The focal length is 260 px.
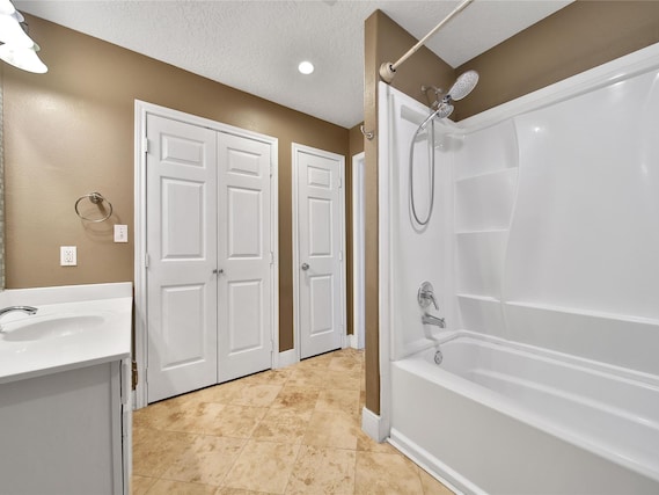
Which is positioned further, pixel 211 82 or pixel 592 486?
pixel 211 82

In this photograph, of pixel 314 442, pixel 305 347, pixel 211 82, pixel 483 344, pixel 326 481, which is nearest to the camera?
pixel 326 481

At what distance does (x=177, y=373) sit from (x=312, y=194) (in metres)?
1.86

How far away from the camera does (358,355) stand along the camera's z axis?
8.65 ft

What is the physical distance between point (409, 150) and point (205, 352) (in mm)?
2076

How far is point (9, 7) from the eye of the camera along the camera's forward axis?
1.10 meters

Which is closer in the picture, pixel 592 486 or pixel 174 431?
pixel 592 486

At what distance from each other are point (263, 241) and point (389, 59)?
162cm

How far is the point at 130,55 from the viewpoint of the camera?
1.76 metres

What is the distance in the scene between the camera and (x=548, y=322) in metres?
1.46

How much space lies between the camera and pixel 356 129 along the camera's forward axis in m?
2.80

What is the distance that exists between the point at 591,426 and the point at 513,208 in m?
1.20

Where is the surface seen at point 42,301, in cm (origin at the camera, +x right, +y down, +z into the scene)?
(-161, 31, 147)

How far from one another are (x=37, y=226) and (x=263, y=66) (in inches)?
68.5

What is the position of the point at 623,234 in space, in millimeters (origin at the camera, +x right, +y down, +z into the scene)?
(1478, -64, 1257)

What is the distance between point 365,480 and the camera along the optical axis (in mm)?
1187

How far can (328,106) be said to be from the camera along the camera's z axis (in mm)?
2418

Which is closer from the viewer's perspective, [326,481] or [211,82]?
[326,481]

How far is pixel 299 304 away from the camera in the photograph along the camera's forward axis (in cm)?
249

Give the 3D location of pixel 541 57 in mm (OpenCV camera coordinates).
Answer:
(1308, -1169, 1552)

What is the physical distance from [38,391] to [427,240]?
1.82 meters

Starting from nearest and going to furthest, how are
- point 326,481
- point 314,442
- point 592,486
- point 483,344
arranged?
1. point 592,486
2. point 326,481
3. point 314,442
4. point 483,344

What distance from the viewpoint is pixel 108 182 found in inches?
65.9
